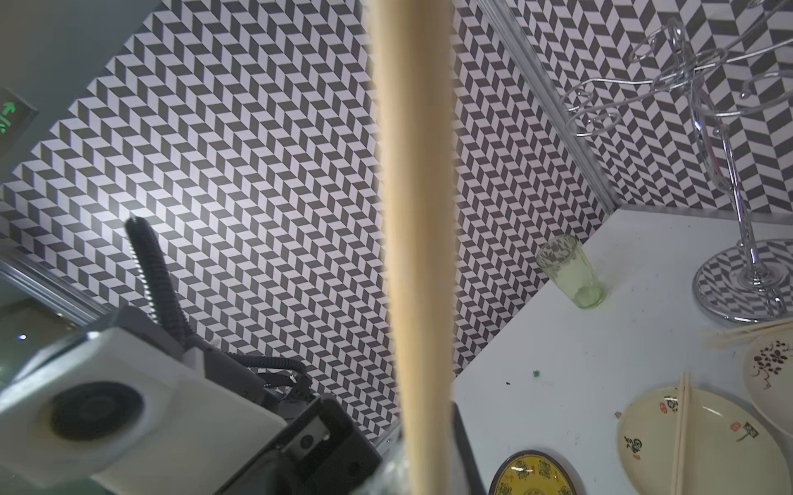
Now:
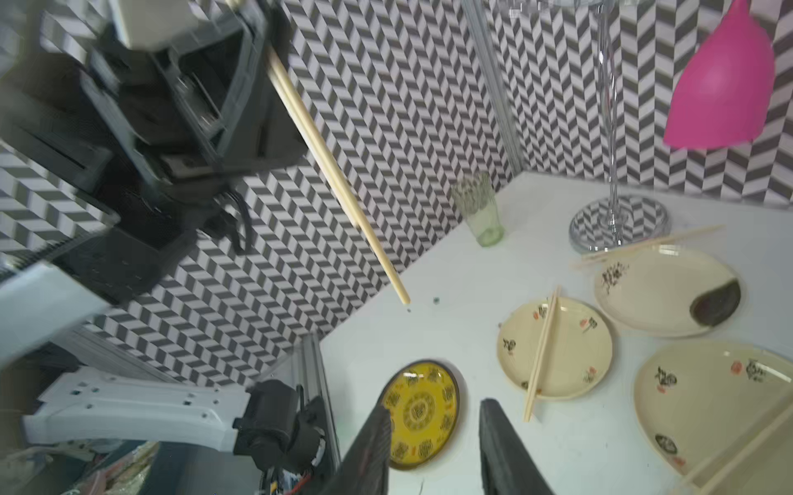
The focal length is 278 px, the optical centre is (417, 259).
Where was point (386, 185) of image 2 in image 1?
[467, 254]
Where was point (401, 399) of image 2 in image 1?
[514, 492]
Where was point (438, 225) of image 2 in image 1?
[527, 280]
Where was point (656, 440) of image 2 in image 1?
out of view
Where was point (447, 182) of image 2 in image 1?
[530, 237]
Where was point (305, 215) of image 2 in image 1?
hidden
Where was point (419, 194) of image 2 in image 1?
[502, 255]
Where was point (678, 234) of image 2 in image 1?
out of view
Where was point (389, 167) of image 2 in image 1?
[468, 237]
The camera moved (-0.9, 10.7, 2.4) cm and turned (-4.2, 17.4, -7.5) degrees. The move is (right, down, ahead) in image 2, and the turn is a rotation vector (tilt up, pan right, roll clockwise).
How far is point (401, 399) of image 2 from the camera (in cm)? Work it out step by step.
Match in image 1: (514, 492)
Lens distortion: small, but non-square pixels can throw off triangulation
Depth by eye ≈ 45.0 cm
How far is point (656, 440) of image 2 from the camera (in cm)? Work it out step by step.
Match in image 1: out of view, so can't triangulate
Depth by eye ≈ 28.2 cm
